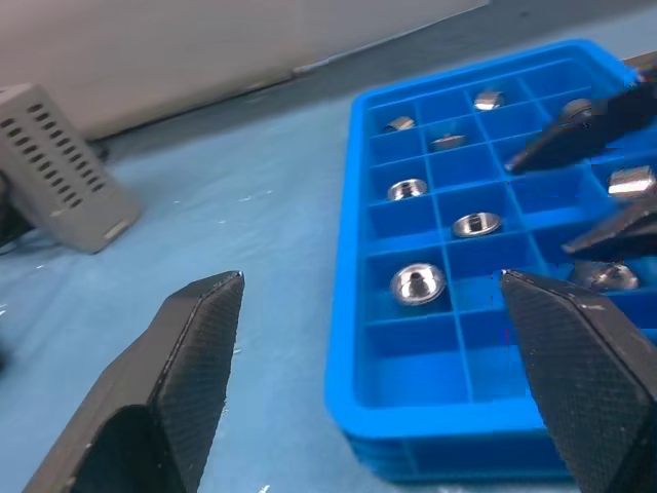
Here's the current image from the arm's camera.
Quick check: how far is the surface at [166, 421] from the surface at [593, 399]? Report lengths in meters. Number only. 0.071
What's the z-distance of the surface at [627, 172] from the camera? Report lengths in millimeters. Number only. 258
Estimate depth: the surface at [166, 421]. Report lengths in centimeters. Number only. 6.2
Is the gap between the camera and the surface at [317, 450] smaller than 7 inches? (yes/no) No
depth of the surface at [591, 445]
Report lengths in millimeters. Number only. 69
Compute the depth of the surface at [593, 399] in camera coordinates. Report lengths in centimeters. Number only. 6.9
